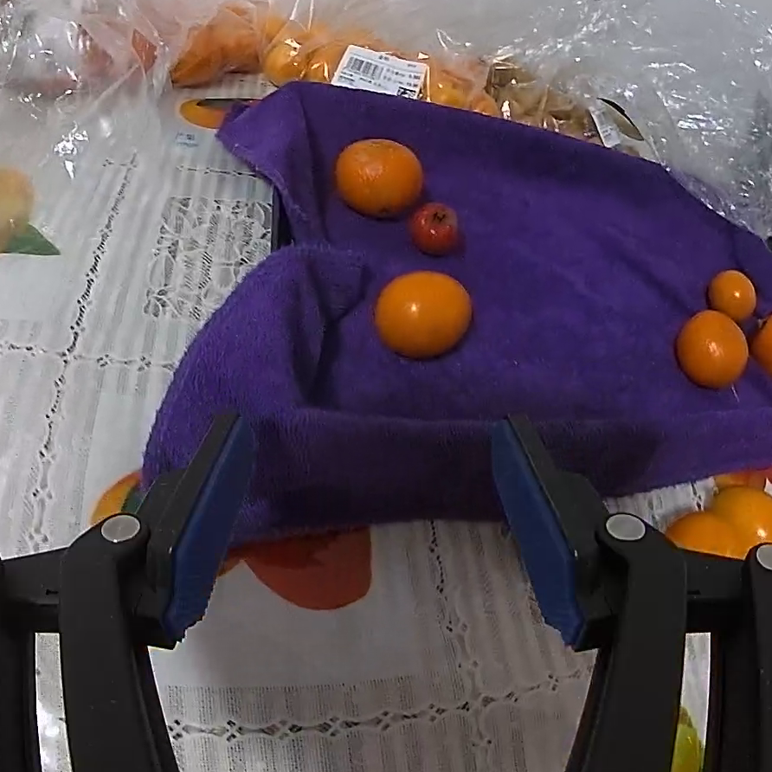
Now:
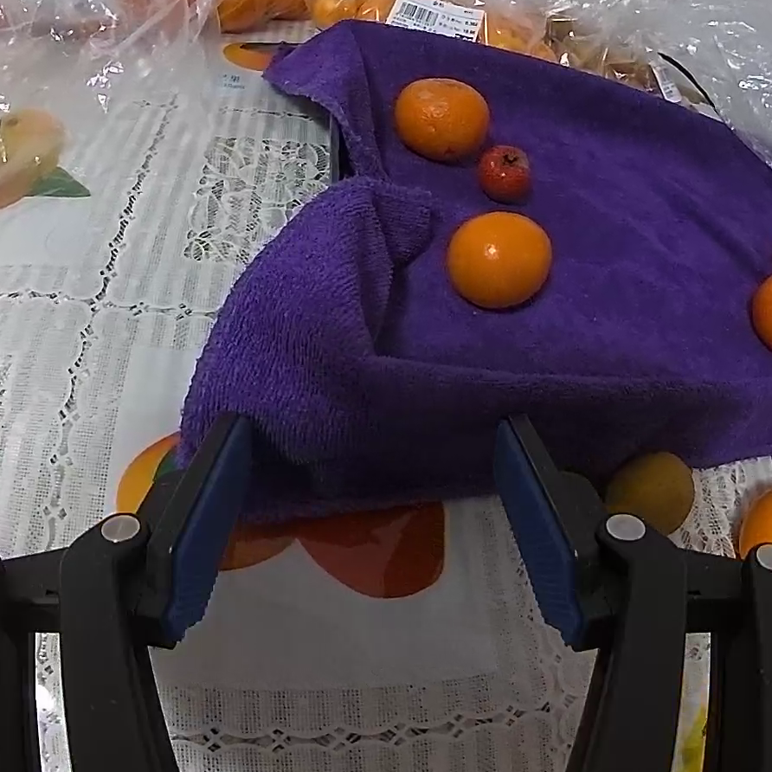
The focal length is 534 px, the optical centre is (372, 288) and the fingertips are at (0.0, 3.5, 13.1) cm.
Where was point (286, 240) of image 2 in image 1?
[230, 308]
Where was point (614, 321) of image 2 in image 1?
[536, 365]
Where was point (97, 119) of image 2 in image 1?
[64, 179]
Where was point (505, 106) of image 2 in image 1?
[443, 160]
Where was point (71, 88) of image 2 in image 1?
[40, 150]
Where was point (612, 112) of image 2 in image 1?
[548, 161]
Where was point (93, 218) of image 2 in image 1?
[64, 275]
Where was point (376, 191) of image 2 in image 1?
[310, 257]
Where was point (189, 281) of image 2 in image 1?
[149, 336]
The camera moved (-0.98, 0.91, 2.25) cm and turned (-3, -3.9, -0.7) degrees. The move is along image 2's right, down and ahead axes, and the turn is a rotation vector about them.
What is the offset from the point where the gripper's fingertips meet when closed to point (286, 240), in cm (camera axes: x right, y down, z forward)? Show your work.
In image 1: (230, 308)
Lens distortion: small
Corrected for the turn = (230, 308) rotated by (3, 3.9, 0.7) degrees = (268, 278)
Parallax in y = 278 − 240 = 38 px
Pixels from centre = 278 − 288 = -10 px
Depth = (focal length × move down − pixels from centre × move ahead) / parallax = (534 × 0.91 − (-10) × 2.25) / 38 = (485.94 − (-22.5)) / 38 = 508.44 / 38 = 13.4 cm
Right of the camera = (x − centre x) × depth / focal length = (286 − 372) × 13.4 / 534 = -2.2 cm
Down from the camera = (y − centre y) × depth / focal length = (240 − 288) × 13.4 / 534 = -1.2 cm
From the fingertips = (right, down, depth) − fingertips = (-2.2, -1.2, 13.4) − (0.0, 3.5, 13.1) = (-2.2, -4.7, 0.3) cm
Between the fingers? no
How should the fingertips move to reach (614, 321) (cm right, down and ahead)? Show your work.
In image 1: (536, 365)
Lens distortion: too large to triangulate
Depth ≈ 18.7 cm
Right of the camera ≈ 9.2 cm
Down from the camera ≈ 1.3 cm
From the fingertips = (right, down, depth) − fingertips = (9.2, 1.3, 18.7) − (0.0, 3.5, 13.1) = (9.2, -2.2, 5.6) cm
Between the fingers? no
